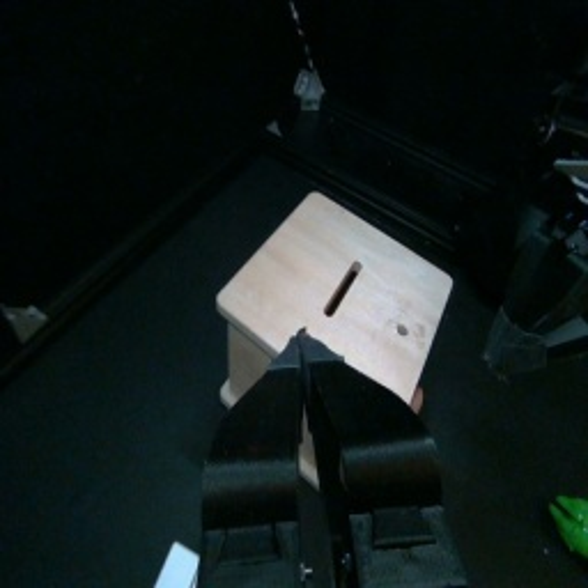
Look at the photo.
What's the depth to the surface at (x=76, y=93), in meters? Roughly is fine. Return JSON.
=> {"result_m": 0.35}
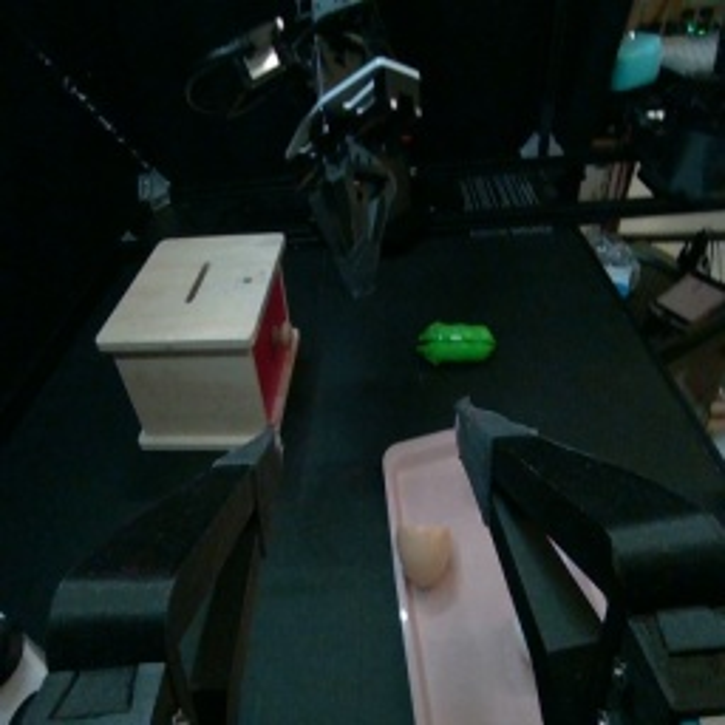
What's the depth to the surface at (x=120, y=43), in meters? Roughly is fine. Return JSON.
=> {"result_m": 0.80}
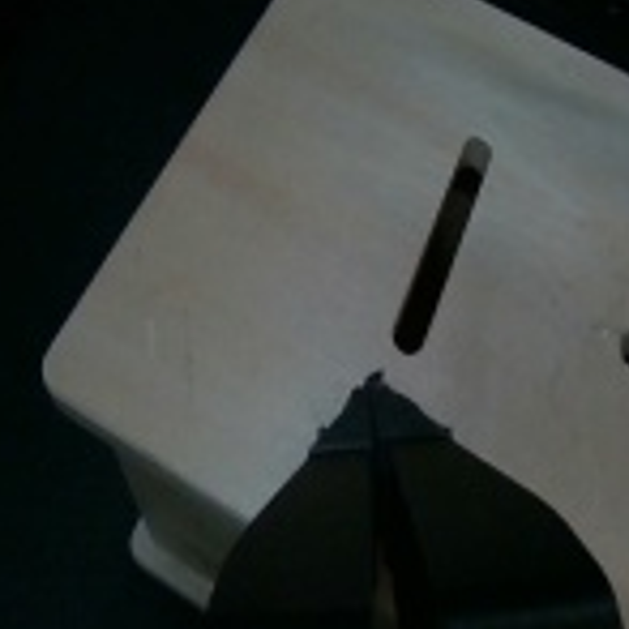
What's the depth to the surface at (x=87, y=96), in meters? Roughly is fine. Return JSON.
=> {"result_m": 0.33}
